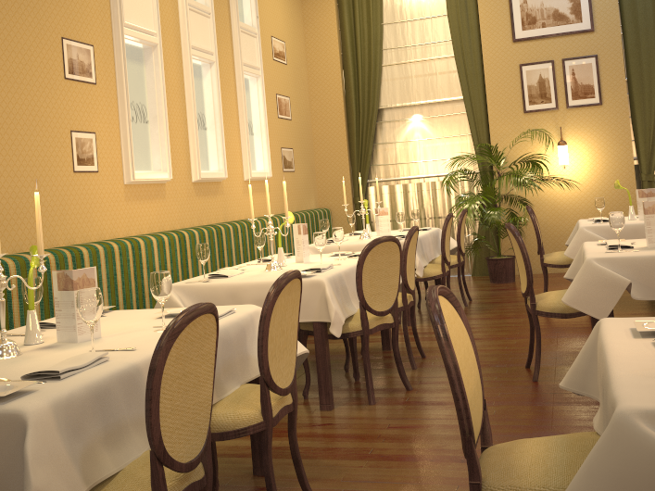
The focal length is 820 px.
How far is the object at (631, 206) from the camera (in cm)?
747.4
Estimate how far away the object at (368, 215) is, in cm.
826.3
